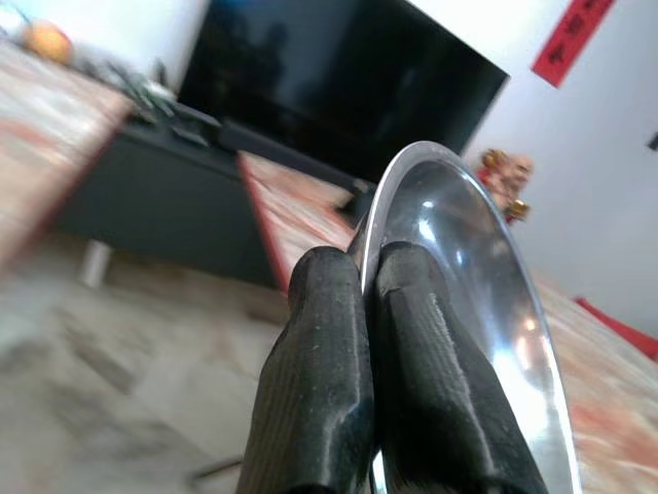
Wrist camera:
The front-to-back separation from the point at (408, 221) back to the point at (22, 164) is 8.4 in.
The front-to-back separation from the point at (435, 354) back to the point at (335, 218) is 26.1 in.
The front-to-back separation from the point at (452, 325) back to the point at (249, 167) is 27.2 in.
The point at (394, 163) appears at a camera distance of 4.8 in.
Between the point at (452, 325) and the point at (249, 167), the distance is 28.7 in.
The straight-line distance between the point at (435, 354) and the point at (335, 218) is 26.2 in.
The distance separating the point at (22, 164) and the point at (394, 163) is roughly 16.4 in.
